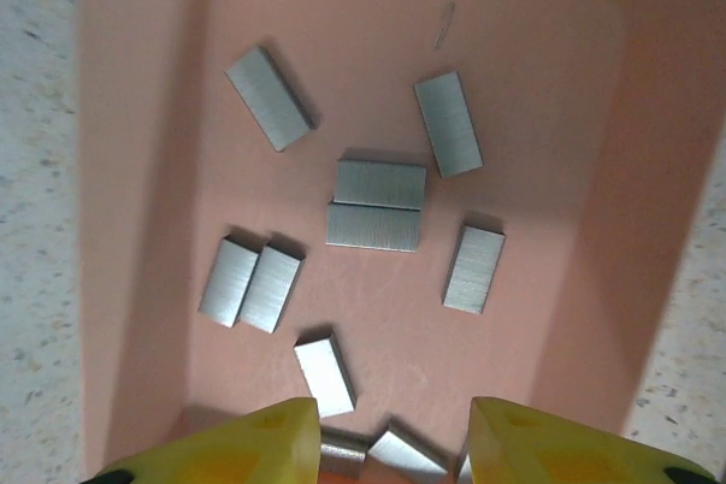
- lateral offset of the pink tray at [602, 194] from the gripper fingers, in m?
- 0.061 metres to the right
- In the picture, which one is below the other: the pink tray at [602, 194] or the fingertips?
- the fingertips
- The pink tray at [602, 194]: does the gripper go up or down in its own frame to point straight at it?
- up
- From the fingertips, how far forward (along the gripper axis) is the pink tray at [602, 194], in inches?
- 2.4 inches
